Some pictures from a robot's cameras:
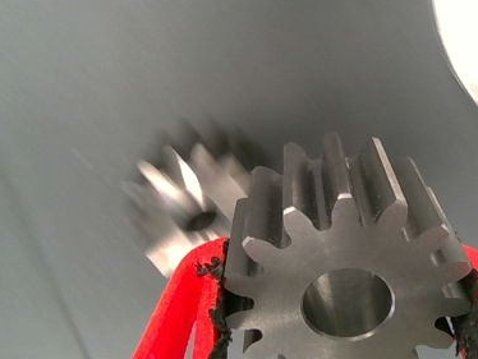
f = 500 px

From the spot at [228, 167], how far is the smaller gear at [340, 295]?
8.4 centimetres.
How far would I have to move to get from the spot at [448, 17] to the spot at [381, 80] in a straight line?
3.3 centimetres.
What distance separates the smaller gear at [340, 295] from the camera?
9.1 centimetres.
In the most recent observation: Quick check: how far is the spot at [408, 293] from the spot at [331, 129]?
11.8 centimetres.
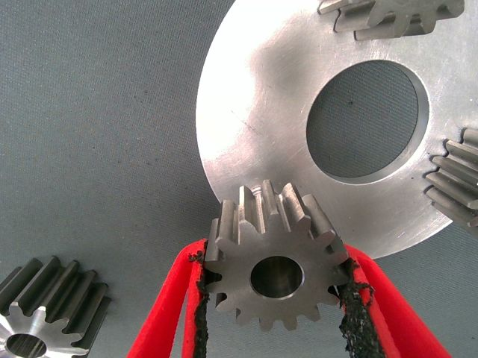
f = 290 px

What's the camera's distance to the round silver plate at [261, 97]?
11.2 centimetres.
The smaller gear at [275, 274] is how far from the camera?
8.9 centimetres.
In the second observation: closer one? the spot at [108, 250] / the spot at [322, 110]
The spot at [322, 110].
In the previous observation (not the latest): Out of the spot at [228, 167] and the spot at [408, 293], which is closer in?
The spot at [408, 293].
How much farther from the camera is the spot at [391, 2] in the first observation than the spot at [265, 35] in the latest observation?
6.6 centimetres.
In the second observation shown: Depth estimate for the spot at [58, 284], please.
13.0 centimetres.
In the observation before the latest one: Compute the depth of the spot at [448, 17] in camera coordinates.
16.4 centimetres.
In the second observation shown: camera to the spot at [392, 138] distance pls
12.9 centimetres.
